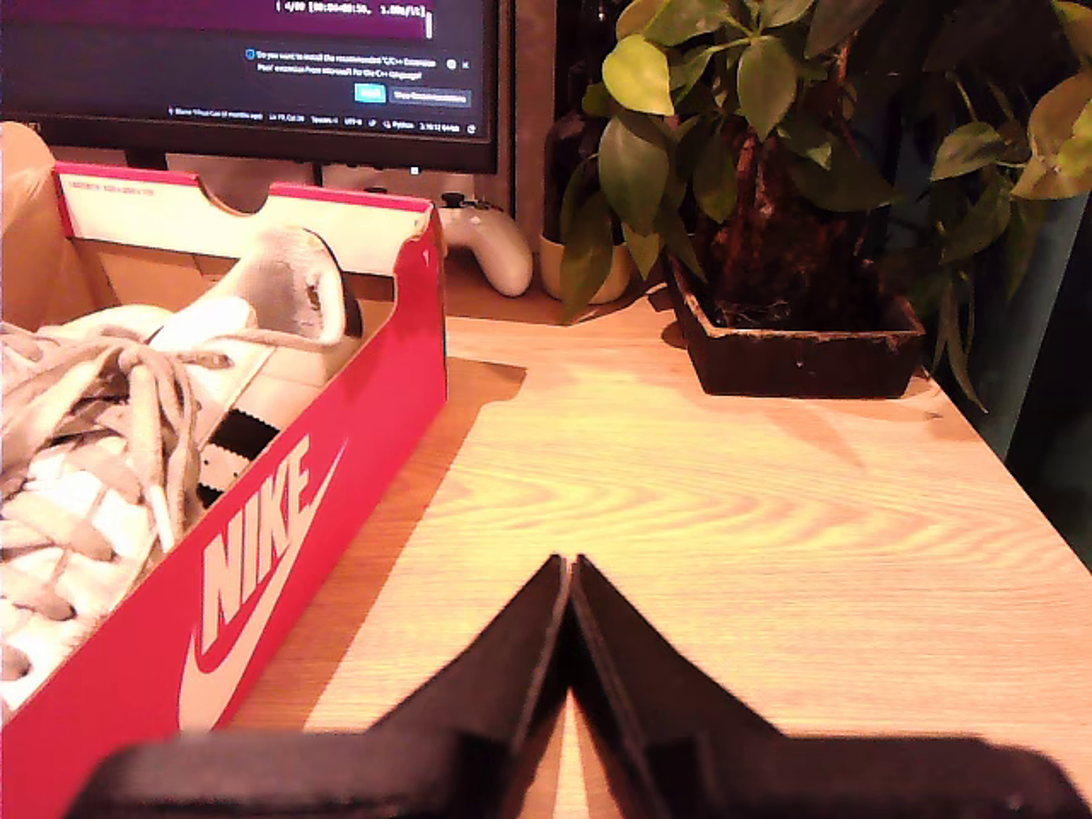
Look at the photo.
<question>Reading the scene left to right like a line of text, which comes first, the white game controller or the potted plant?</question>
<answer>the white game controller</answer>
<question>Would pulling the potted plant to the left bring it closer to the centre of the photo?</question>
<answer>yes</answer>
